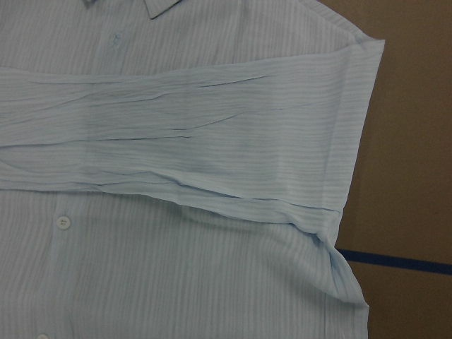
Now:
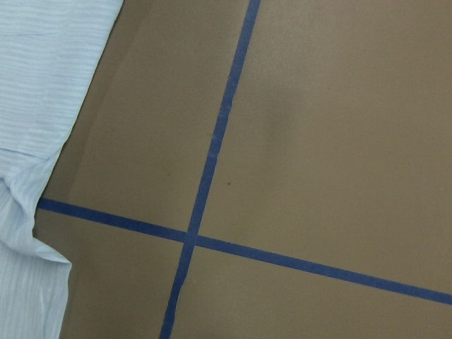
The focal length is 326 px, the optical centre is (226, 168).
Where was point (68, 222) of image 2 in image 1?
[357, 268]
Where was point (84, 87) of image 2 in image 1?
[358, 145]
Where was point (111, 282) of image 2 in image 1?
[403, 322]
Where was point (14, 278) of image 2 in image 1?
[319, 325]
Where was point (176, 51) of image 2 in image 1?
[425, 104]
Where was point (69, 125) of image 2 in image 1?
[351, 179]
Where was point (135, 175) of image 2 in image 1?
[408, 218]
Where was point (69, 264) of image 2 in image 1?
[367, 308]
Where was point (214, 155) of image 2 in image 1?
out of view
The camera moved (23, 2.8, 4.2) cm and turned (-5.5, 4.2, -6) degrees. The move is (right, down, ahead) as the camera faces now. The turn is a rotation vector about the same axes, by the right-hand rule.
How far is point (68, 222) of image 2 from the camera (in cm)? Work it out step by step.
In image 1: (357, 268)
Lens distortion: small
Without the rotation = (357, 268) rotated by (5.5, -4.2, 6) degrees = (318, 244)
Shift in x = 318 - 68 = 250 px
Pixels from centre = 318 - 226 = 92 px
Depth = (focal length * move right - pixels from centre * move ahead) / shift = (326 * 23 - 92 * 4.2) / 250 = (7498 - 386.4) / 250 = 7111.6 / 250 = 28.4 cm
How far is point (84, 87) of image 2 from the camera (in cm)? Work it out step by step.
In image 1: (358, 145)
Lens distortion: small
Without the rotation = (358, 145) rotated by (5.5, -4.2, 6) degrees = (335, 127)
Shift in x = 335 - 84 = 251 px
Pixels from centre = 335 - 226 = 109 px
Depth = (focal length * move right - pixels from centre * move ahead) / shift = (326 * 23 - 109 * 4.2) / 251 = (7498 - 457.8) / 251 = 7040.2 / 251 = 28.0 cm
